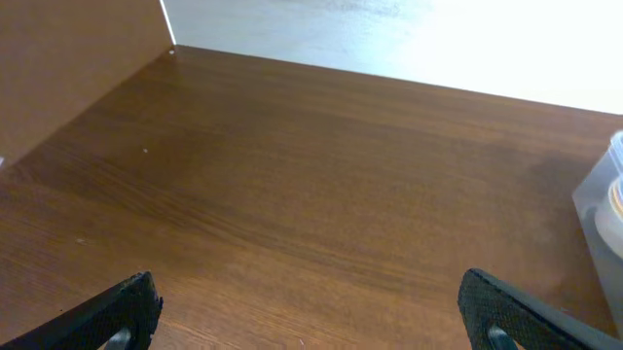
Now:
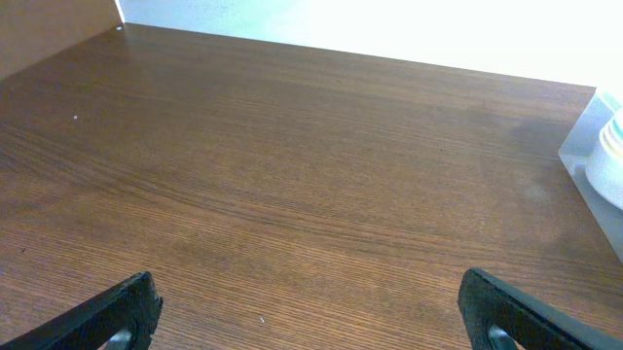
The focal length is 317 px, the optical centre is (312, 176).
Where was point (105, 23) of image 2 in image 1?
[159, 47]
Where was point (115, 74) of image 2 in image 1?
[172, 104]
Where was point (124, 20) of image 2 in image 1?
[175, 42]
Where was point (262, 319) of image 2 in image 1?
[301, 341]
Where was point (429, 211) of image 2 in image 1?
[443, 252]
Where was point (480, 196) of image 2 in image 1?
[490, 239]
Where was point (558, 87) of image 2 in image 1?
[586, 116]
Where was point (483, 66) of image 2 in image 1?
[511, 94]
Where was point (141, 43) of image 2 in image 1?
[192, 68]
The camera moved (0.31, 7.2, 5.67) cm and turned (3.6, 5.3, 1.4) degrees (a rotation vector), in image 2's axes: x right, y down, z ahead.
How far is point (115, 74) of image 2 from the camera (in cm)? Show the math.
Same point in image 1: (172, 104)
Lens distortion: small
Without the rotation = (172, 104) rotated by (-3.6, -5.3, -1.4) degrees = (136, 126)
Parallax in y = 126 - 74 = 52 px
Pixels from centre = 126 - 176 = -50 px
Depth = (focal length * move down - pixels from centre * move ahead) / parallax = (317 * 7.2 - (-50) * 5.67) / 52 = (2282.4 - (-283.5)) / 52 = 2565.9 / 52 = 49.3 cm
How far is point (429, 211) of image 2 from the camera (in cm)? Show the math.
Same point in image 1: (443, 252)
Lens distortion: small
Without the rotation = (443, 252) rotated by (-3.6, -5.3, -1.4) degrees = (414, 268)
Parallax in y = 268 - 211 = 57 px
Pixels from centre = 268 - 176 = 92 px
Depth = (focal length * move down - pixels from centre * move ahead) / parallax = (317 * 7.2 - 92 * 5.67) / 57 = (2282.4 - 521.64) / 57 = 1760.76 / 57 = 30.9 cm
